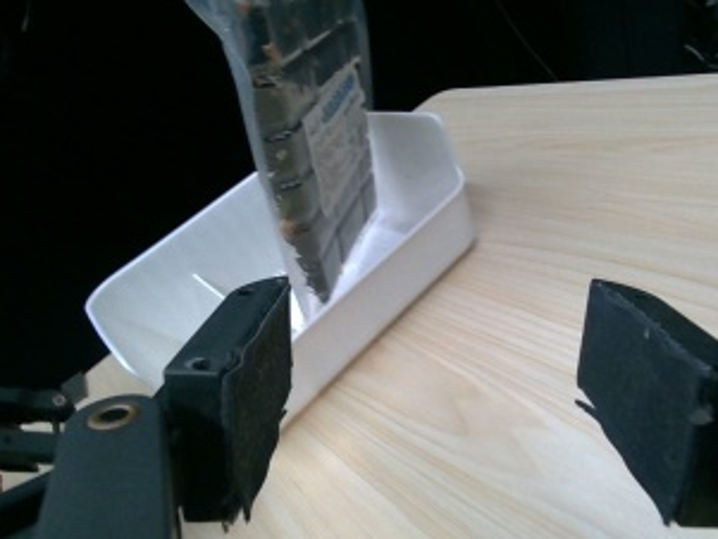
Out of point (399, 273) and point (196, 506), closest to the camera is point (196, 506).
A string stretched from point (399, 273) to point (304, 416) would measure 10.1 cm.
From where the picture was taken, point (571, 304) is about 27.3 cm away.
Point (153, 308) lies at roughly 37.7 cm from the camera.
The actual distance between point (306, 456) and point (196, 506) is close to 22.0 cm.
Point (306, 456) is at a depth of 27.9 cm.
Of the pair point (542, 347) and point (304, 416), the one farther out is point (304, 416).
